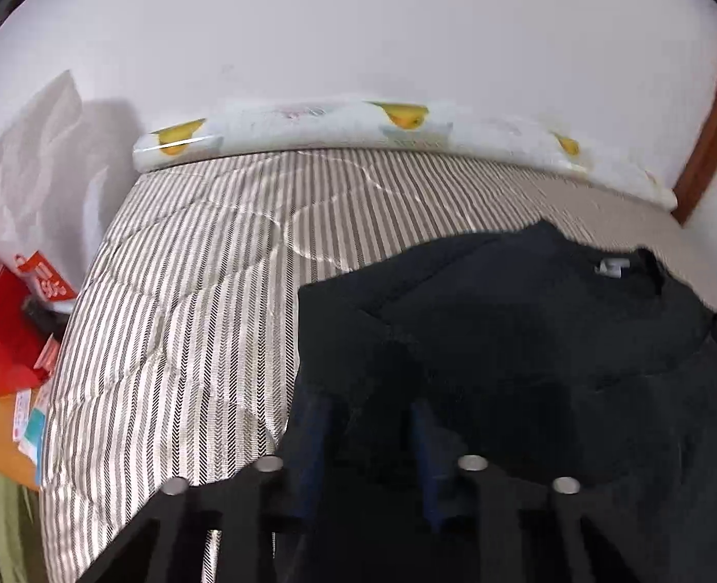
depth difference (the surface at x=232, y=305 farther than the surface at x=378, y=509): 7.6 cm
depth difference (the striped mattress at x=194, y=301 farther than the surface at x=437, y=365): 3.6 cm
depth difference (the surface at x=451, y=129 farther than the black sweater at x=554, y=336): 14.9 cm
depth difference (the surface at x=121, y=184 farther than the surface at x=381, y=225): 4.3 cm
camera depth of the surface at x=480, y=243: 20.0 cm
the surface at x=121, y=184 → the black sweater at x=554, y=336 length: 44.3 cm
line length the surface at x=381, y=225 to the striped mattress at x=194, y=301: 14.4 cm
